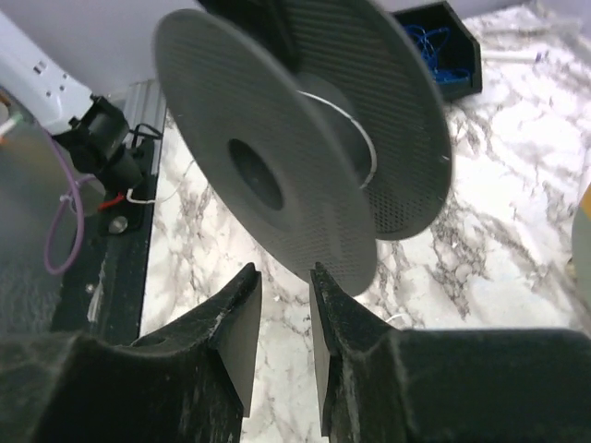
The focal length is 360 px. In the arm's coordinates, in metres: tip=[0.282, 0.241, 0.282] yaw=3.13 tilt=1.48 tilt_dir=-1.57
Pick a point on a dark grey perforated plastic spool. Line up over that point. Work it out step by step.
Dark grey perforated plastic spool: pixel (231, 96)
Going straight down, the gripper lands at: (337, 393)
Offset right in the image ≈ -0.025 m
Offset up in the image ≈ 0.094 m
Image right, in the arm's axes = (cos(yaw), sin(yaw)) = (cos(3.13), sin(3.13)) = (-1.000, 0.012)
Image up, in the arm's axes = (-sin(yaw), cos(yaw)) = (-0.012, -1.000)
Move = offset right × image right + offset up × image up = -0.025 × (-1.000, 0.012) + 0.094 × (-0.012, -1.000) = (0.024, -0.094) m
Target = tip + move = (0.282, 0.241) + (0.024, -0.094) = (0.306, 0.147) m
Distance to move = √(0.024² + (-0.094)²) = 0.097 m
Lined up already (within 0.02 m)? 0.097 ≥ 0.02, so no
